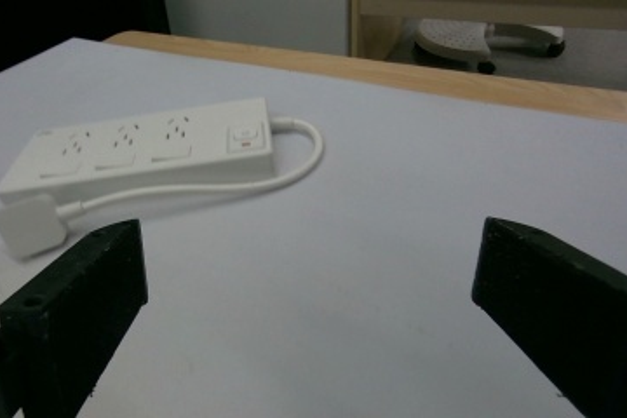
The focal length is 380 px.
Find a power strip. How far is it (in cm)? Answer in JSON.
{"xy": [195, 145], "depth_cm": 29.1}
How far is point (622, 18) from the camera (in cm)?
102.1
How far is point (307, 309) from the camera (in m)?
0.206
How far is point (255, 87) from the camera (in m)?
0.402
